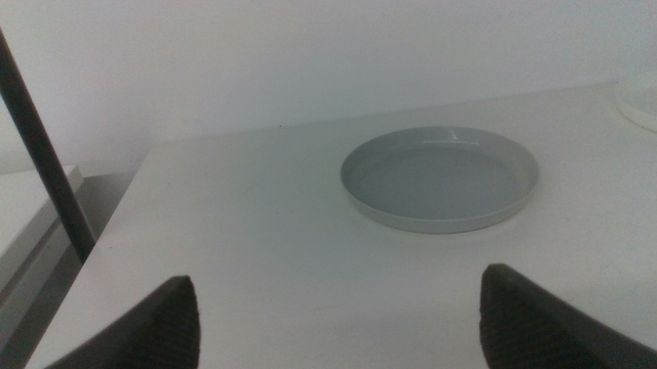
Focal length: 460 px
<question>Find: distance between gripper tips and the grey-blue bowl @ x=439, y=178.</question>
<answer>37.4cm</answer>
<question>The dark pole sits on which side of the fingers, left or right?</question>
<answer>Left</answer>
<question>how much further forward from the fingertips to the dark pole</question>
<answer>27.7cm</answer>
